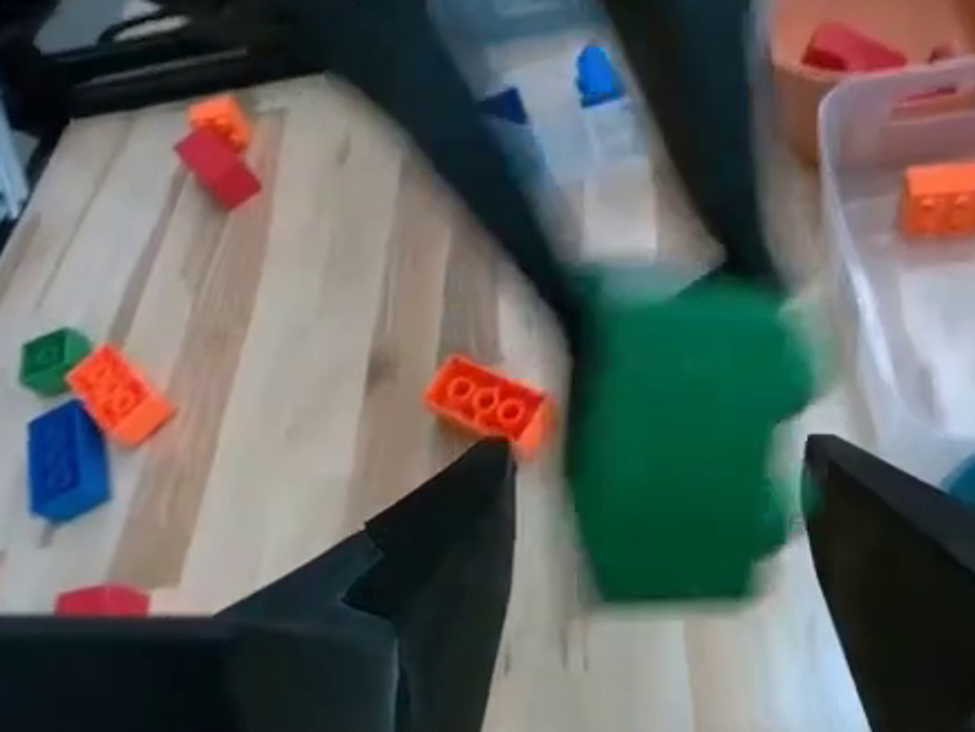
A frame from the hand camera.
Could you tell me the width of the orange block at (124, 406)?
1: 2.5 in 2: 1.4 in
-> 2: 1.4 in
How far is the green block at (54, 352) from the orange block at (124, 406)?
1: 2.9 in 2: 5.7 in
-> 1: 2.9 in
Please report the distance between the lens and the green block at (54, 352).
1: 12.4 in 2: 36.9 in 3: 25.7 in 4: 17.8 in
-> 4: 17.8 in
